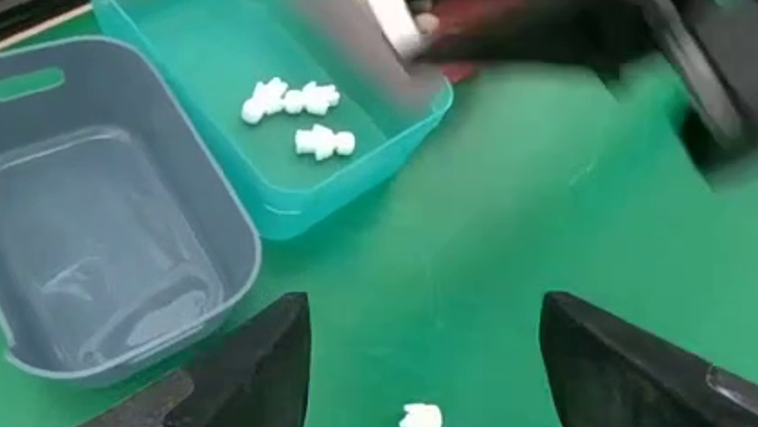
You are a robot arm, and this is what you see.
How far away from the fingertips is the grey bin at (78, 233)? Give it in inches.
About 9.4 in.
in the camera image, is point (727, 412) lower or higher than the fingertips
In the camera image, point (727, 412) appears lower than the fingertips.
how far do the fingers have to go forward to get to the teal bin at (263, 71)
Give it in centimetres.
29.1 cm or so.
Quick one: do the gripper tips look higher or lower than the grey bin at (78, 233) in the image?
The gripper tips are lower in the image.
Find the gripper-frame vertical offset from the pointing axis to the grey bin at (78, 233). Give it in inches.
You'd move 2.0 in down.
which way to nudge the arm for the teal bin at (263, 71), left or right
Left.
